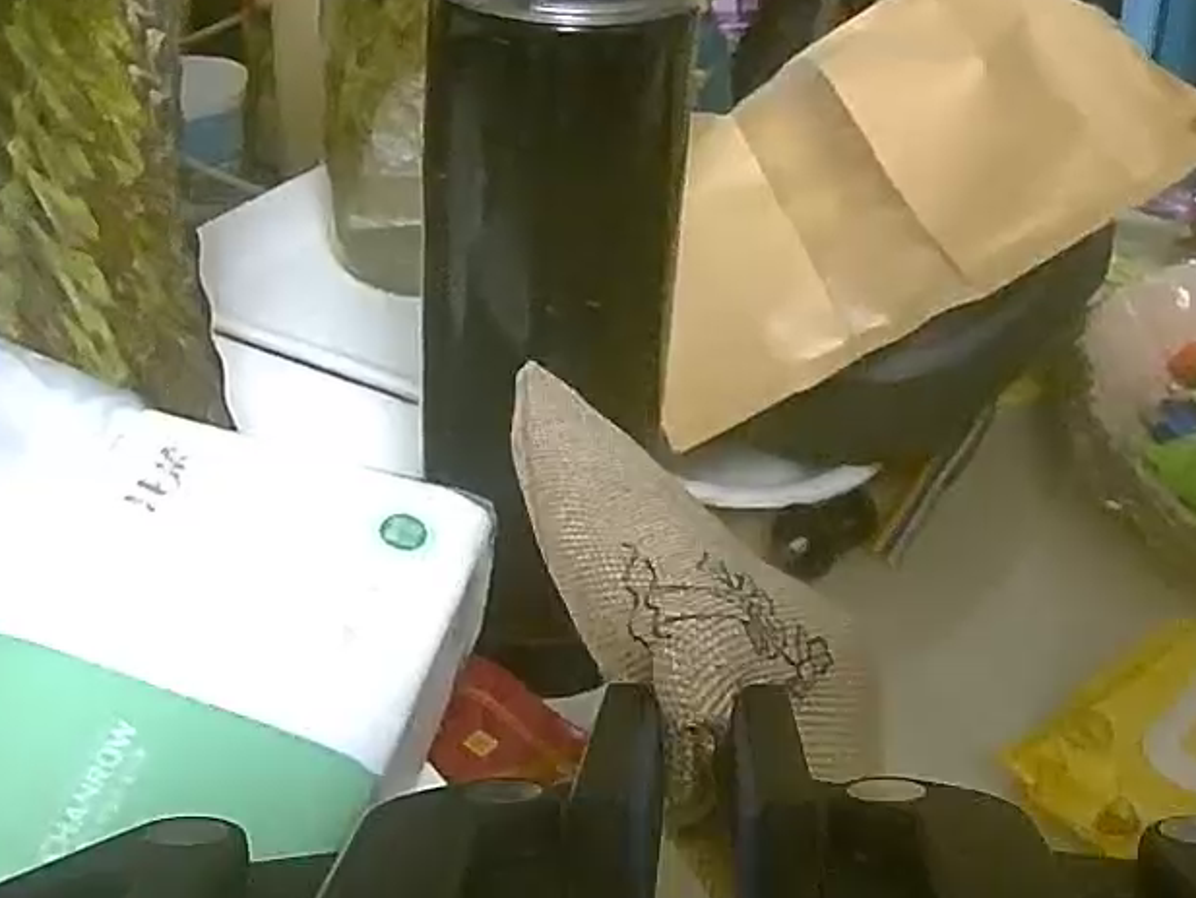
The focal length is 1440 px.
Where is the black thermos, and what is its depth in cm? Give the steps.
Position in the image: (555, 185)
Edge pixels: (422, 213), (675, 229)
Size in the image = sqrt((675 - 422)**2 + (229 - 213)**2) = 254 px
Actual size ~ 6.1 cm
Depth = focal length * actual size / size in the image = 1440 * 6.1 / 254 = 34.6 cm
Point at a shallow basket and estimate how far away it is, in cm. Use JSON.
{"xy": [1119, 437], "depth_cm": 48.3}
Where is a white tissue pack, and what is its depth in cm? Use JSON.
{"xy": [276, 573], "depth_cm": 28.8}
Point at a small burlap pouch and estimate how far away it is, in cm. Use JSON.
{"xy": [696, 592], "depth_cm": 14.9}
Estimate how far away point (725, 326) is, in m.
0.42
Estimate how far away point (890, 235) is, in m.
0.44
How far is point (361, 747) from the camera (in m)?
0.26
